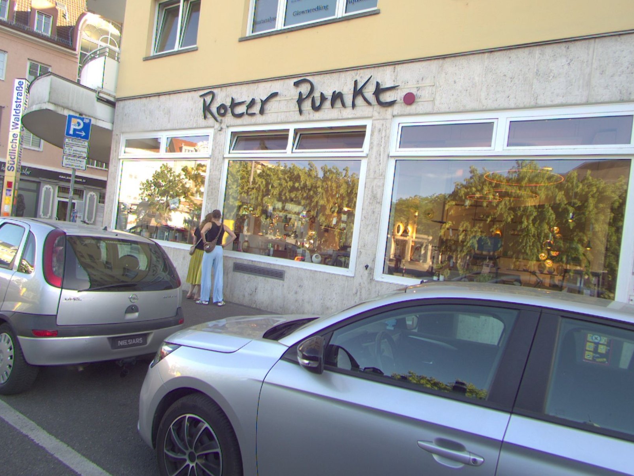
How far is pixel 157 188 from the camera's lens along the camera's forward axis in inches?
437

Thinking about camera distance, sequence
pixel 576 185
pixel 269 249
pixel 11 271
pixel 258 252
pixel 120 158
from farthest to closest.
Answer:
pixel 576 185
pixel 120 158
pixel 258 252
pixel 269 249
pixel 11 271

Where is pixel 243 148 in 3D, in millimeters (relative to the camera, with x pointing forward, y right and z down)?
(8708, -1629, -1903)

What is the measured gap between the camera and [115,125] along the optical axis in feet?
33.1

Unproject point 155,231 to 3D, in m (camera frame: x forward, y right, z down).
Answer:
(11.12, -4.66, -0.16)

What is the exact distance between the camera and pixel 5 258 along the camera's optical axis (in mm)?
3611

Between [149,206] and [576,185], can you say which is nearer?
[149,206]

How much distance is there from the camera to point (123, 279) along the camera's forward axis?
3571 mm

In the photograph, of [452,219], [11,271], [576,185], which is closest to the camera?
[11,271]

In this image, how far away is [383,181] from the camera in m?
6.46

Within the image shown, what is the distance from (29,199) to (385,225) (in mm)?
25172

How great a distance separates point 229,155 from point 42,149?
21643 mm

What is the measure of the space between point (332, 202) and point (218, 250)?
5.85 m

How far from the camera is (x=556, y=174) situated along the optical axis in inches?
250

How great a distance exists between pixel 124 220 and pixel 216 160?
3712 mm

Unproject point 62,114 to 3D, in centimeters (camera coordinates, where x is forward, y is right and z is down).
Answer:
(915, -603, -280)

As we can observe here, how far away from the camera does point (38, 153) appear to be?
76.4ft

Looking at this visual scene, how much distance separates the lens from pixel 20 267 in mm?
3278

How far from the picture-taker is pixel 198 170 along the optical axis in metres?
15.9

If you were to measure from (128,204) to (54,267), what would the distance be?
23.7ft

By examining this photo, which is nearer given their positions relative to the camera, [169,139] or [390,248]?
[390,248]

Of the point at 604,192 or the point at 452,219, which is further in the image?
the point at 452,219

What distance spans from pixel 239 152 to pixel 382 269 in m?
3.85
